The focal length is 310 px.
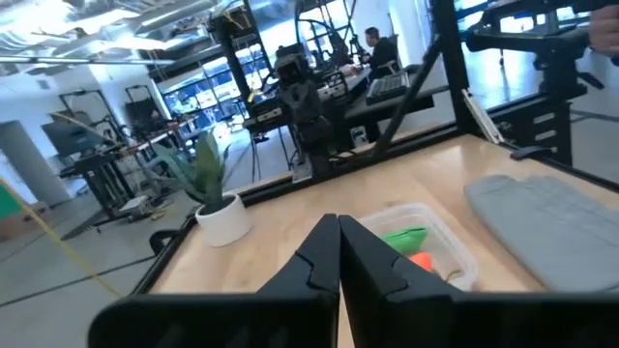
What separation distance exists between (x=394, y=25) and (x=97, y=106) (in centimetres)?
408.6

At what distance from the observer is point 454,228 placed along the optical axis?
434mm

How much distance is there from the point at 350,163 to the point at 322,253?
0.691 meters

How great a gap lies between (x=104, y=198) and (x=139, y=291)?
12.989 ft

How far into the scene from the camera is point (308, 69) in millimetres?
582

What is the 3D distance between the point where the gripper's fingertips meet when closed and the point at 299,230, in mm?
481

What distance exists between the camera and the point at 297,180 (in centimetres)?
78.0

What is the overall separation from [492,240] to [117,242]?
12.357 feet

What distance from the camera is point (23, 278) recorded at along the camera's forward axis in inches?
126.95

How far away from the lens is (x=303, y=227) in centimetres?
58.8

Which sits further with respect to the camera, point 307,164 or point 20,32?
point 20,32

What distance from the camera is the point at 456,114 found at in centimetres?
73.1

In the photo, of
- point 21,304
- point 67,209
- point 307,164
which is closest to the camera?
point 307,164

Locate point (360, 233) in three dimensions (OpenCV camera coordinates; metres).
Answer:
(0.014, 0.016, 0.089)

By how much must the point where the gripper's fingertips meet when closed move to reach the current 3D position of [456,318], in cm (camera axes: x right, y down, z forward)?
(0.7, -0.3, -7.3)

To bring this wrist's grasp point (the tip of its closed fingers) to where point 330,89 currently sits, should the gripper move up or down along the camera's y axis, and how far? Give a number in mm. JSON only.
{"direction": "up", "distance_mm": 180}

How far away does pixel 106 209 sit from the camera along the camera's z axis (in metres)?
3.811

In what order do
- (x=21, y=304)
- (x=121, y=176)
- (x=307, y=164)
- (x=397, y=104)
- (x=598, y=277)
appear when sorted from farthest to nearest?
(x=121, y=176), (x=21, y=304), (x=397, y=104), (x=307, y=164), (x=598, y=277)

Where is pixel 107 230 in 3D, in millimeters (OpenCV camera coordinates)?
(-2497, 656, 3799)

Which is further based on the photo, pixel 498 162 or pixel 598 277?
pixel 498 162

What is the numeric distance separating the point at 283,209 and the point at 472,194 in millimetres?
383

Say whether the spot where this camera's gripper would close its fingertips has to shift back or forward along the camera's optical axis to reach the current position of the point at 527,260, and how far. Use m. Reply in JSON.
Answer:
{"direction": "forward", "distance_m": 0.217}

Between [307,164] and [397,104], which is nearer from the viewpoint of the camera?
[307,164]

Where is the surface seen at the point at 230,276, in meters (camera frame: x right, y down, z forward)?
(-0.134, 0.165, 0.515)

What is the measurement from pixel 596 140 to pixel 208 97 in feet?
14.204

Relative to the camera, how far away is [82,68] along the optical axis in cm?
458.0

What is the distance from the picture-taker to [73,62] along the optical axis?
14.620ft
